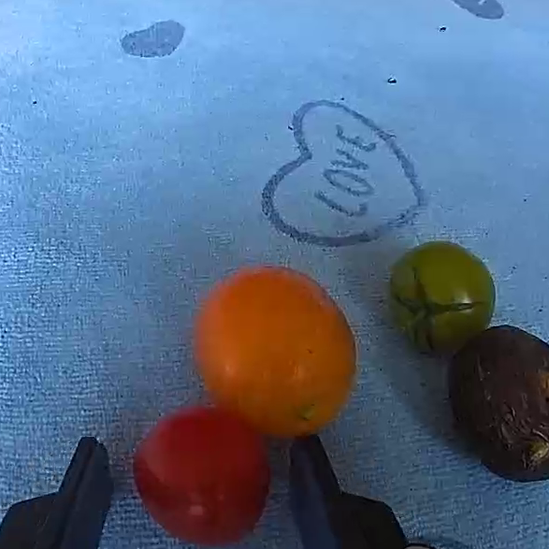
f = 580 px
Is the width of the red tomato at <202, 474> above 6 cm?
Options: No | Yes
No
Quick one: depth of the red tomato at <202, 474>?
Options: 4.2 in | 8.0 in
4.2 in
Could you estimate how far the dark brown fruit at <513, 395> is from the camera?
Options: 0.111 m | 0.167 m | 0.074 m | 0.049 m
0.111 m
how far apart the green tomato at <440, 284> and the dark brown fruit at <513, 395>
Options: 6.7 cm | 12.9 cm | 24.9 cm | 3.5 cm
3.5 cm
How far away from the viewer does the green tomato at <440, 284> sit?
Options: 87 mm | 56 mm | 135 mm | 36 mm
135 mm
